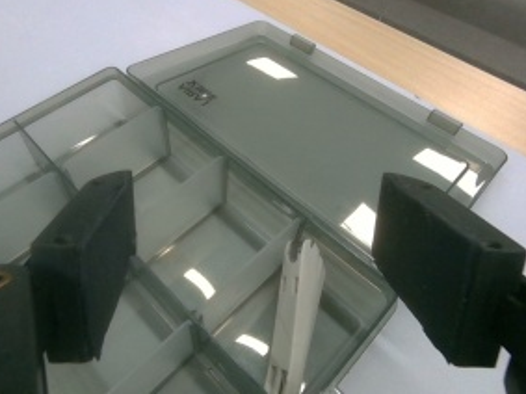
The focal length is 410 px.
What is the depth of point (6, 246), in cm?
19.5
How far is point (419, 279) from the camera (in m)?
0.085
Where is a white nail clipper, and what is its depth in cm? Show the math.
Position in the image: (300, 285)
Edges: (277, 315), (314, 320)
Size in the image = sqrt((314 - 277)^2 + (320 - 315)^2) = 37 px
Actual size ≈ 1.5 cm
Distance = focal length * actual size / size in the image = 410 * 1.5 / 37 = 16.6 cm
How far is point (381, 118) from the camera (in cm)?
26.8
